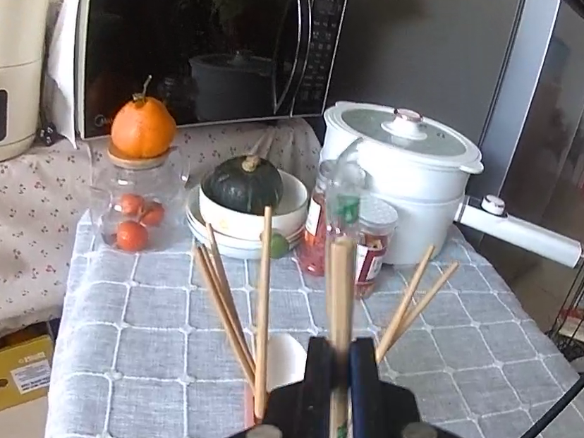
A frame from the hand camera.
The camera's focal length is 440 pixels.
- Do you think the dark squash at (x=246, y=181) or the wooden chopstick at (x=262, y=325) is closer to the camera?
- The wooden chopstick.
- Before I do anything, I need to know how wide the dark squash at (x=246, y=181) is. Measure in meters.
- 0.099 m.
